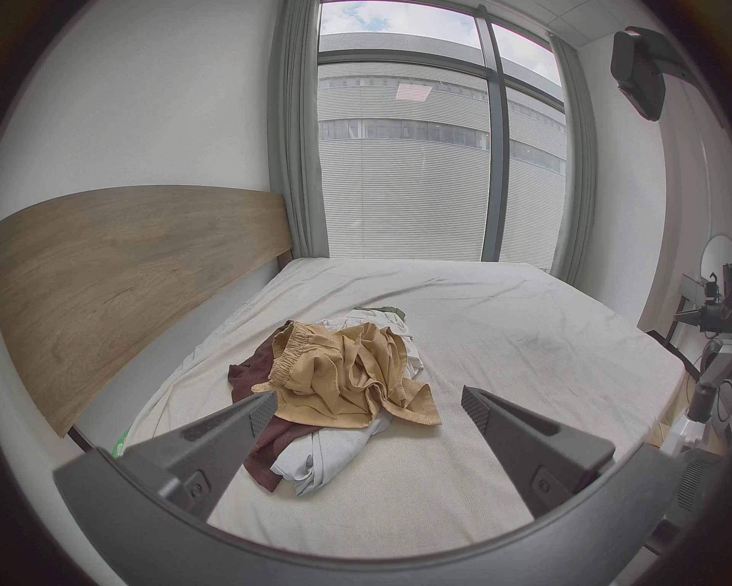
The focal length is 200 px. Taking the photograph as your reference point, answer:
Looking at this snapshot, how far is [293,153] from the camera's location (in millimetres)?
1076

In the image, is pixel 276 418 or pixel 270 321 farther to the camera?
pixel 270 321

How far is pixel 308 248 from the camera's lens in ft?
4.549

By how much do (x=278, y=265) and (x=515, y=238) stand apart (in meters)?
1.889

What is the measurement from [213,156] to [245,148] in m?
0.311

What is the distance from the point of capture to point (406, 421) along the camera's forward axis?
0.327 m

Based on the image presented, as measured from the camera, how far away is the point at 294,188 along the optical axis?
118.3 cm

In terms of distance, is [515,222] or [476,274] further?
[515,222]

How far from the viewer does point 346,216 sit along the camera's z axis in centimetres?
141.6

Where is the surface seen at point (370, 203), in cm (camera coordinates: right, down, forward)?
(3.6, -67.1, 138.6)

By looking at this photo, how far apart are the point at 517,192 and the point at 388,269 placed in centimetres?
126.9

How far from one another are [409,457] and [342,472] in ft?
0.360

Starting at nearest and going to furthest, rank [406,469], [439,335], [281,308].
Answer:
[406,469] < [439,335] < [281,308]

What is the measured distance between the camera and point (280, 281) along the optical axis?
38.04 inches

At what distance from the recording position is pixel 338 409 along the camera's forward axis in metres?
0.301

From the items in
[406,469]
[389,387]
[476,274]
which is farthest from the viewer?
[476,274]

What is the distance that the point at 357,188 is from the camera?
1.344 metres

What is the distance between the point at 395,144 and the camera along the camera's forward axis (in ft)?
4.009

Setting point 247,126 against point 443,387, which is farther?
point 247,126

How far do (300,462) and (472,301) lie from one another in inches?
31.61

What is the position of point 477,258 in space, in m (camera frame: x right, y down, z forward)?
(0.954, -0.307, 1.547)

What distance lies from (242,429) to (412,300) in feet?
2.510

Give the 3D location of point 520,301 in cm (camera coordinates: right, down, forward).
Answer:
(70.3, 3.7, 75.7)
